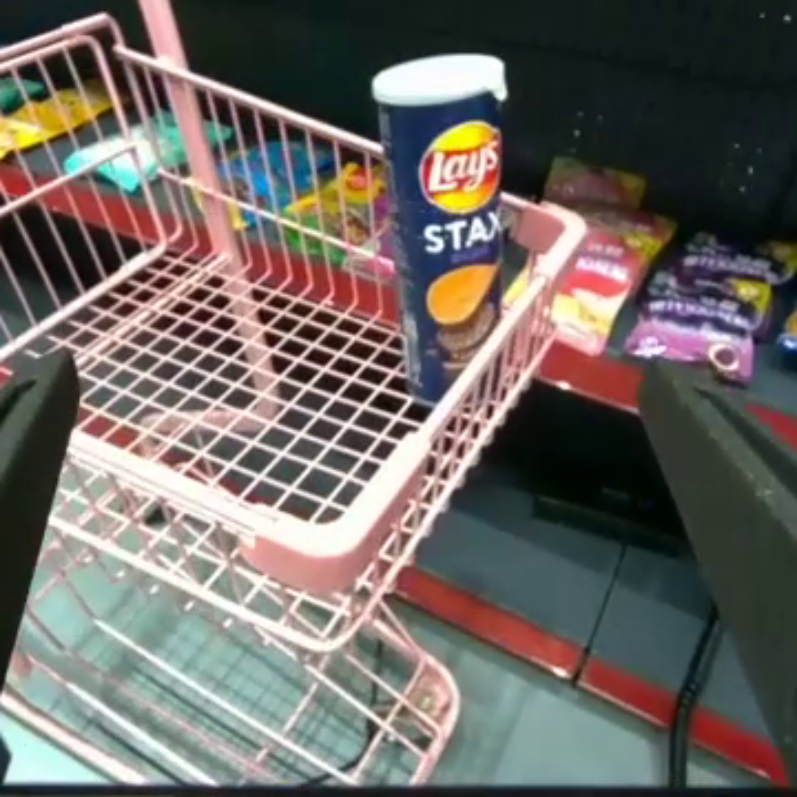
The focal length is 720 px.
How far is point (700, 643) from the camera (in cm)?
90.4
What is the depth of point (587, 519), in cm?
101.0
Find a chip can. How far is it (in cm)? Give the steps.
Position in the image: (446, 222)
Endpoints: (392, 235), (500, 222)
Span in the image = sqrt((500 - 392)^2 + (235 - 222)^2) = 109 px
Physical span: about 6.1 cm
Distance from the camera = focal length * physical span / span in the image = 720 * 6.1 / 109 = 40.3 cm
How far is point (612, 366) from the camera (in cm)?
68.0
